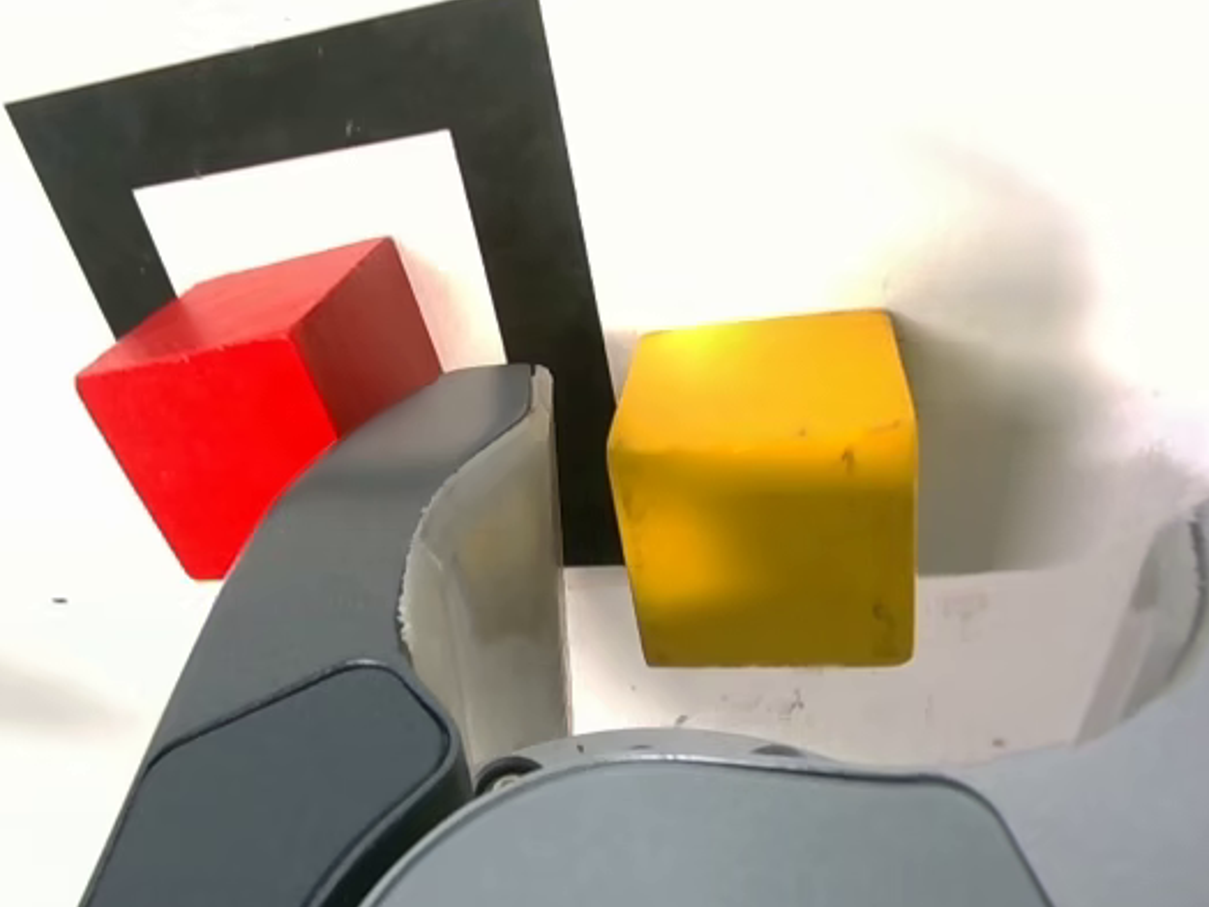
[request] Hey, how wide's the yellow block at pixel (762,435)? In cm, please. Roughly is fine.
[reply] Around 4 centimetres across.
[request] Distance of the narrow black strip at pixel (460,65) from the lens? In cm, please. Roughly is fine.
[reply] Depth: 14 centimetres.
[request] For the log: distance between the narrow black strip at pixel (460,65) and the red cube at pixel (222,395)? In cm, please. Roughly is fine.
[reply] Around 6 centimetres, point to point.
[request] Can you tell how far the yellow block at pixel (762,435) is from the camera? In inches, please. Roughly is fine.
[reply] Maybe 5 inches.
